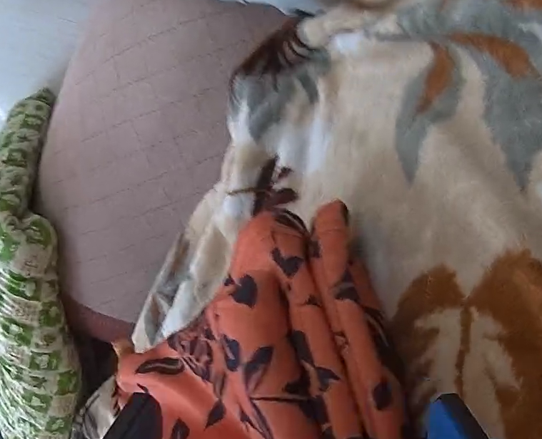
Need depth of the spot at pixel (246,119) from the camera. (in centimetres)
31.5
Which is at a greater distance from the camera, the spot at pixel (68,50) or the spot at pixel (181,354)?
spot at pixel (68,50)
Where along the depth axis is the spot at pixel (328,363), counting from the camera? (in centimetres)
16.1
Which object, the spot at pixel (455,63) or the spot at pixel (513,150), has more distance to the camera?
spot at pixel (455,63)
